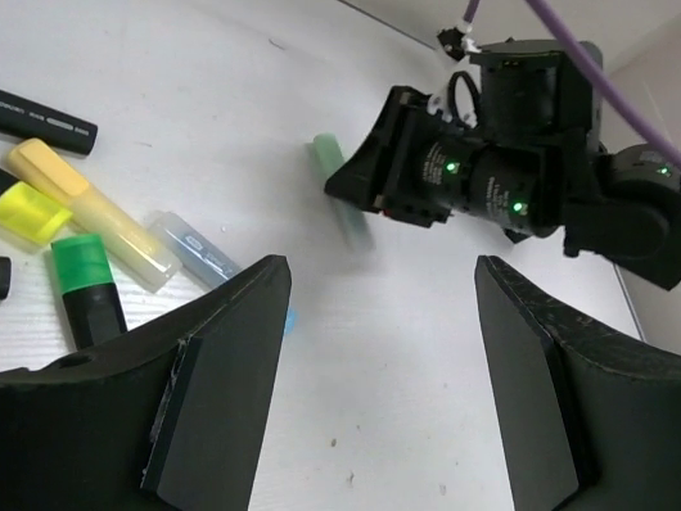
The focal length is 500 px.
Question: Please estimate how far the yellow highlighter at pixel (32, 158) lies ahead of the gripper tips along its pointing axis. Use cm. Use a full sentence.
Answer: The gripper's remaining advance to be level with the yellow highlighter at pixel (32, 158) is 12 centimetres.

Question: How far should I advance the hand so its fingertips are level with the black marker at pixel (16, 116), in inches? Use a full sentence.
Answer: The axial distance from the jaws to the black marker at pixel (16, 116) is 6 inches.

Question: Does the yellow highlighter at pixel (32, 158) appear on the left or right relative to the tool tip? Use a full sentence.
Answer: From the hand's current position, the yellow highlighter at pixel (32, 158) is to the left.

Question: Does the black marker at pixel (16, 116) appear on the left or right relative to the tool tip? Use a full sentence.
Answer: Horizontally, the black marker at pixel (16, 116) is offset from the gripper to the left.

